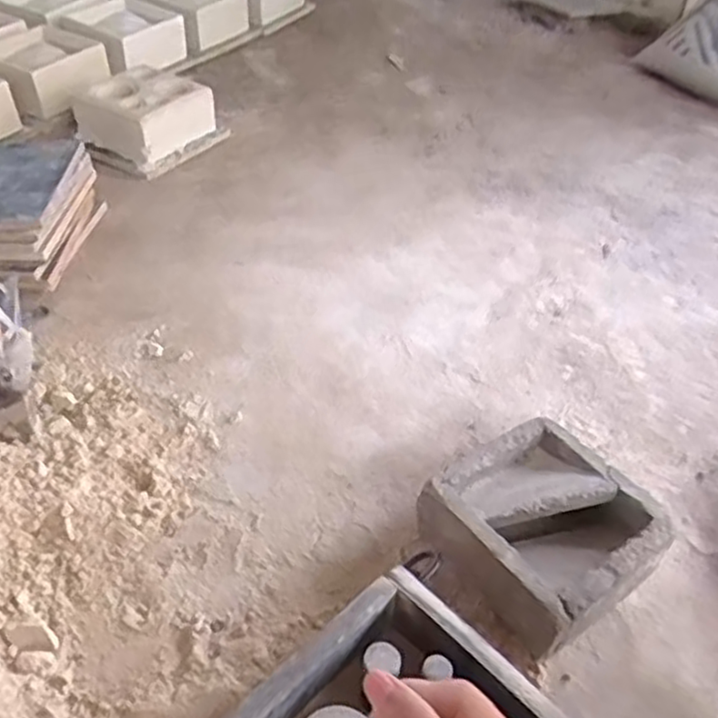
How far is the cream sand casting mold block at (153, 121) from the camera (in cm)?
145.4
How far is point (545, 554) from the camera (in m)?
0.743
